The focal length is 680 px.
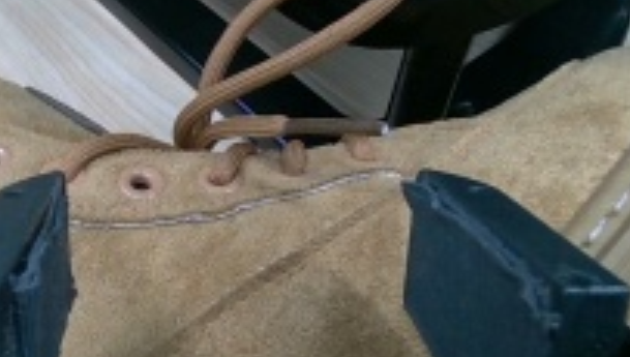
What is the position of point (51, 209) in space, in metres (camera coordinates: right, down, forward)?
(-0.035, 0.004, 0.086)

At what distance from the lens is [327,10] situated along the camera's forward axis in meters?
0.169

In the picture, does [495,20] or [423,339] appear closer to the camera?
[423,339]

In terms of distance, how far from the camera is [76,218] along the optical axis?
0.425ft

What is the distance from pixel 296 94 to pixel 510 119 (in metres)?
0.127

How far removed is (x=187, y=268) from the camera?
124 millimetres

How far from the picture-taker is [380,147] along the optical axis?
0.157m

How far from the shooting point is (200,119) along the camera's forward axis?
156 millimetres

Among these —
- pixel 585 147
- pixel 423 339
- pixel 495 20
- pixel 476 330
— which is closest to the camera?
pixel 476 330

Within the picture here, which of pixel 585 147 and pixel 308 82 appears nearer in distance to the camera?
pixel 585 147

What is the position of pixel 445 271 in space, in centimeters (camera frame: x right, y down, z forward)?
(1.6, 1.2, 9.0)

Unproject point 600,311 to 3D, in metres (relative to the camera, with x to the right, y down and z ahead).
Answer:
(0.026, 0.013, 0.070)

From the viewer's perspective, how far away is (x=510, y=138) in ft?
0.472

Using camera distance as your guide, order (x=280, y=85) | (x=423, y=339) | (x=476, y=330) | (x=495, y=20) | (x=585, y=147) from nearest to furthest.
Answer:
(x=476, y=330)
(x=423, y=339)
(x=585, y=147)
(x=495, y=20)
(x=280, y=85)

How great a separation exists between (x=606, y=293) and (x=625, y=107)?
0.295ft

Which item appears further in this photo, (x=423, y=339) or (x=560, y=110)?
(x=560, y=110)

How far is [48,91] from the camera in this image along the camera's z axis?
272mm

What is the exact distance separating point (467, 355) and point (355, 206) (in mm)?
52

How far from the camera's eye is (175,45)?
280mm

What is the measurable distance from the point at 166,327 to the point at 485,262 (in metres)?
0.059

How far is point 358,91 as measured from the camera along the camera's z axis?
28.4cm

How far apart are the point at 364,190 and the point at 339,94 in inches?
5.83
